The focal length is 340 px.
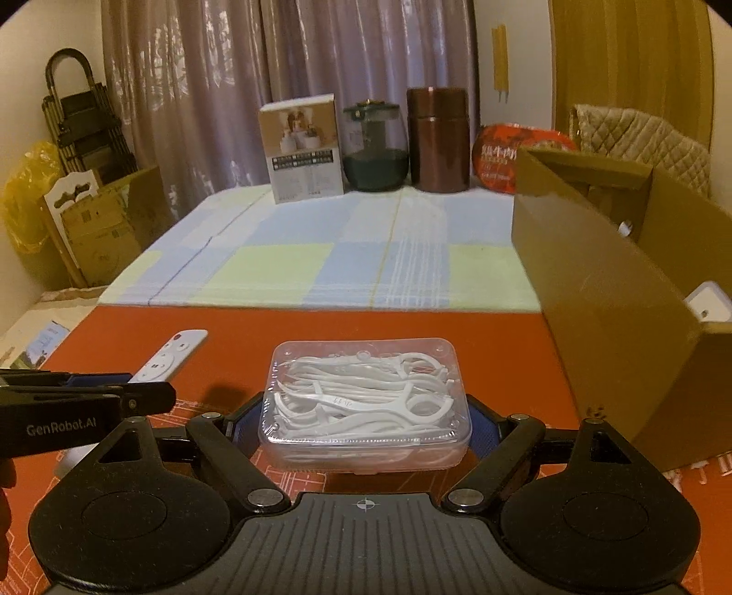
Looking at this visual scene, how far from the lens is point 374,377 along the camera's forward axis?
0.13 meters

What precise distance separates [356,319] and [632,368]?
0.24m

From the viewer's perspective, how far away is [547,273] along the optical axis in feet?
0.92

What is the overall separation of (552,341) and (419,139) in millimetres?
428

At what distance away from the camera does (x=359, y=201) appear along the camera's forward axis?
56.7 centimetres

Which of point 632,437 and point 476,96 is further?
point 476,96

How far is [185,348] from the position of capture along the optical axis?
0.21m

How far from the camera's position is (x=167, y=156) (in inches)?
57.02

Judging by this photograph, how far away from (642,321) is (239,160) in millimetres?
1720

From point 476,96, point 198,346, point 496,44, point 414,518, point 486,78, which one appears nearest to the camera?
point 414,518

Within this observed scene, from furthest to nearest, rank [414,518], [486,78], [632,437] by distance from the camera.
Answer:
[486,78] → [632,437] → [414,518]

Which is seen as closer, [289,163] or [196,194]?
[289,163]

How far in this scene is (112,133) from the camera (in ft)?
4.33

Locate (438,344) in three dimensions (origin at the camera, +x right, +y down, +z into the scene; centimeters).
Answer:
(3.0, 1.1, 13.7)

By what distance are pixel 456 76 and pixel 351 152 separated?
3.300 ft

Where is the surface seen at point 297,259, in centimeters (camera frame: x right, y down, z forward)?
(-8.5, -7.3, 42.5)

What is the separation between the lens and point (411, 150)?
22.24 inches

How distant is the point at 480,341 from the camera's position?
282mm

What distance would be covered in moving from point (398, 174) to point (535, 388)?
18.69 inches

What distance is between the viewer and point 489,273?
361mm

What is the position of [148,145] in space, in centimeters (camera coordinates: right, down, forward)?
(-117.4, -93.2, 142.1)

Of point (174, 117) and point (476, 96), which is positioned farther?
point (174, 117)

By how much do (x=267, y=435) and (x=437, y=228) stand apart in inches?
16.27
